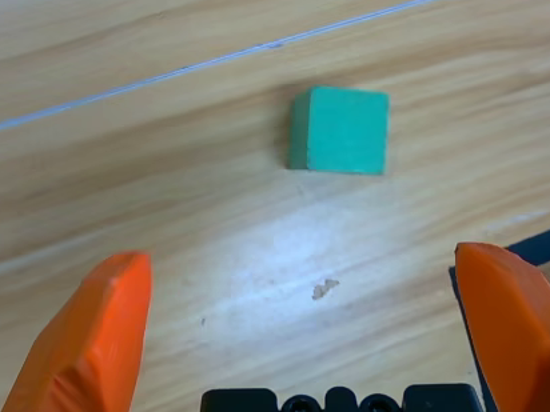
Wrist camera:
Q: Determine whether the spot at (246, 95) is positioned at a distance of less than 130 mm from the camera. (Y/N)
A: N
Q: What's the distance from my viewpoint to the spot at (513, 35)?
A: Approx. 31.6 cm
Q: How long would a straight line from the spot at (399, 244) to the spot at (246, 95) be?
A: Approx. 12.3 cm
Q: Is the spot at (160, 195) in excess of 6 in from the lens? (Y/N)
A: Y
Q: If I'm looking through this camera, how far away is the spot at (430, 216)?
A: Approx. 31.2 cm
